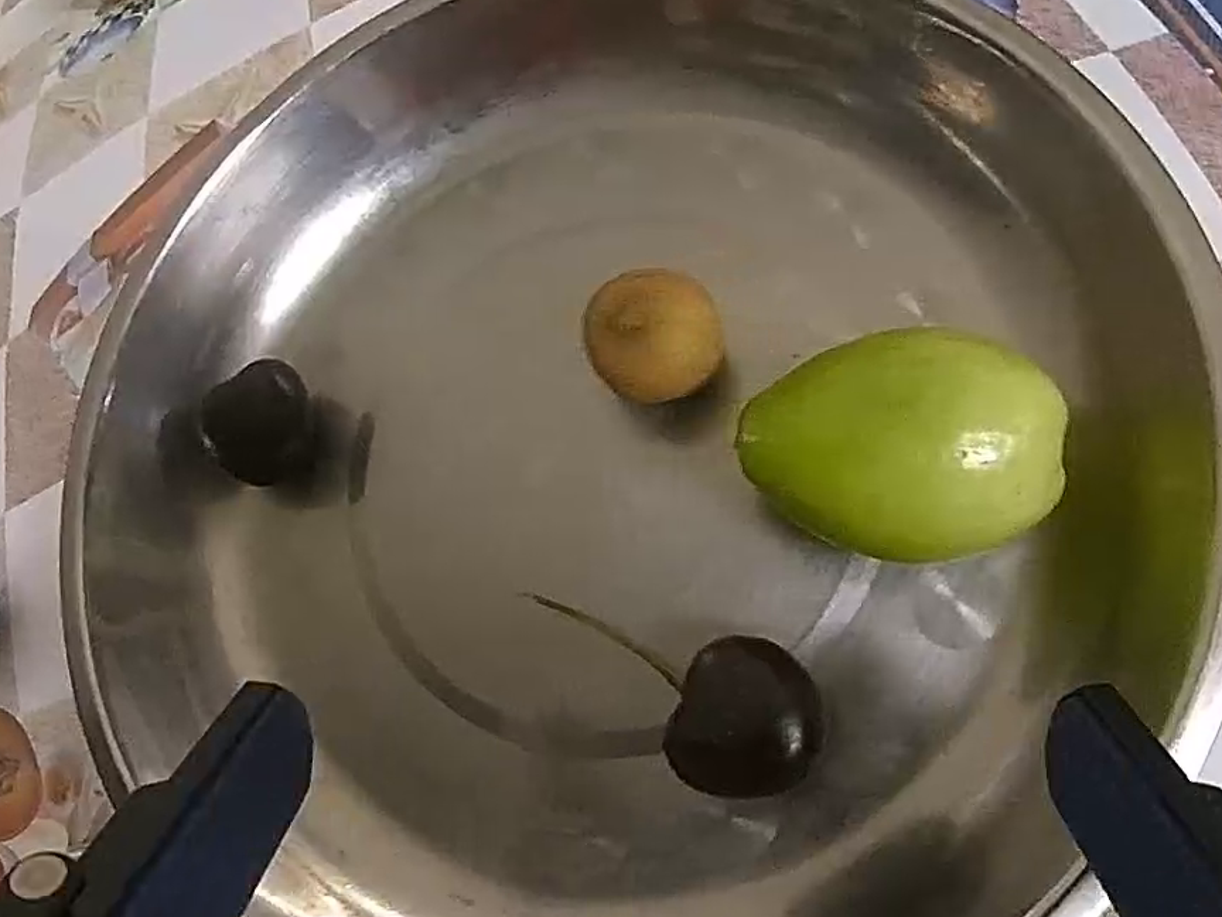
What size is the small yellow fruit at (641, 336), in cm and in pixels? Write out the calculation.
Physical span ~ 2.4 cm
Edge pixels: (584, 344), (720, 327)
Span in the image = sqrt((720 - 584)**2 + (344 - 327)**2) = 137 px
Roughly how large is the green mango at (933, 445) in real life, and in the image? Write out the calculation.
Physical span ~ 5.2 cm
Edge pixels: (736, 445), (1062, 445)
Span in the image = 1062 - 736 = 326 px
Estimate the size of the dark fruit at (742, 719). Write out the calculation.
Physical span ~ 2.3 cm
Edge pixels: (681, 697), (819, 747)
Span in the image = sqrt((819 - 681)**2 + (747 - 697)**2) = 147 px
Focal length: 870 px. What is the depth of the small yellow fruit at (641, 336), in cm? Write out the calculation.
Depth = focal length * physical span / span in the image = 870 * 2.4 / 137 = 15.2 cm
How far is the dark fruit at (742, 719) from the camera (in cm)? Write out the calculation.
Depth = focal length * physical span / span in the image = 870 * 2.3 / 147 = 13.6 cm
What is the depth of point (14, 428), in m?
0.209
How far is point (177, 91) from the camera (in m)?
0.238
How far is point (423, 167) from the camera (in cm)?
19.5
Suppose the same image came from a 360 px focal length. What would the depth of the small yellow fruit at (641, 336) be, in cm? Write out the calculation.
Depth = focal length * physical span / span in the image = 360 * 2.4 / 137 = 6.3 cm
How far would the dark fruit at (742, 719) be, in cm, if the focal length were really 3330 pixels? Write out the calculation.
Depth = focal length * physical span / span in the image = 3330 * 2.3 / 147 = 52.1 cm
